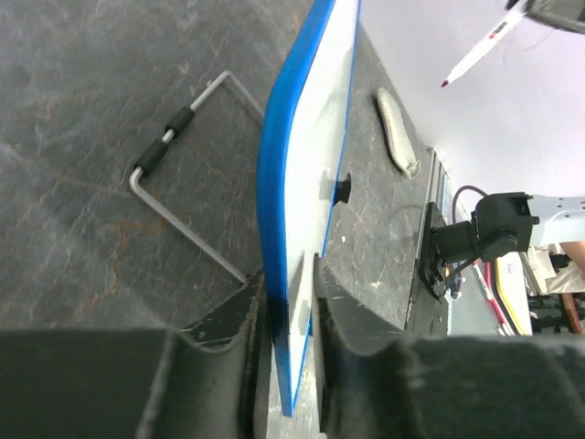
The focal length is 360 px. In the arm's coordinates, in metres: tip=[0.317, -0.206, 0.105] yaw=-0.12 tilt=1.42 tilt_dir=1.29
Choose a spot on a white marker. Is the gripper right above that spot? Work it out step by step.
White marker: at (475, 55)
Where the gripper would land: (169, 308)
Error right in the picture ≈ 0.119 m
Error up in the picture ≈ 0.177 m
Picture right, in the arm's axes = (cos(yaw), sin(yaw)) = (cos(-0.12), sin(-0.12)) = (0.993, -0.120)
Picture up, in the arm's axes = (-sin(yaw), cos(yaw)) = (0.120, 0.993)
Move = error right × picture right + error up × picture up = 0.119 × (0.993, -0.120) + 0.177 × (0.120, 0.993) = (0.139, 0.161) m
Goal = tip + move = (0.317, -0.206) + (0.139, 0.161) = (0.456, -0.045) m
Length of the move = √(0.139² + 0.161²) = 0.213 m
Lined up (within 0.02 m)? 0.213 ≥ 0.02, so no
